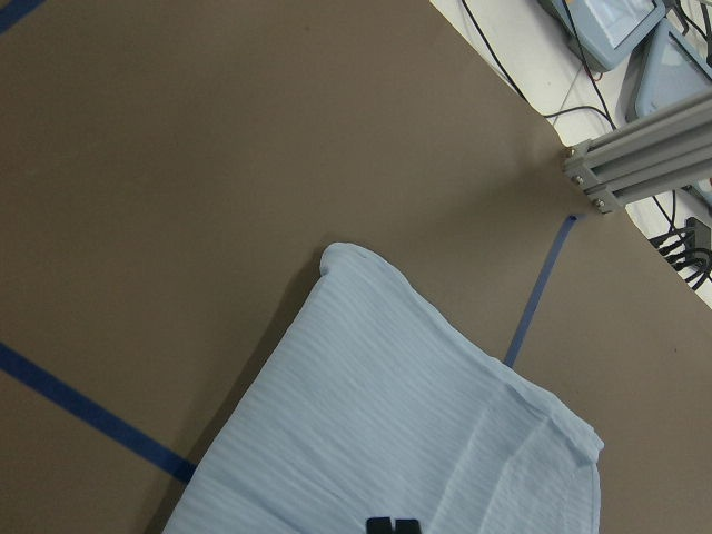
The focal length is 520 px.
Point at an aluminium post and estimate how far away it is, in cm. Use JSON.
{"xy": [635, 157], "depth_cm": 43.1}
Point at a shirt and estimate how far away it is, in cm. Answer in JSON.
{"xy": [389, 423], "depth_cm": 34.5}
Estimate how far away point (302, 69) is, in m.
0.368
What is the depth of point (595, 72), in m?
0.718
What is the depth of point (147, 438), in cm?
27.7
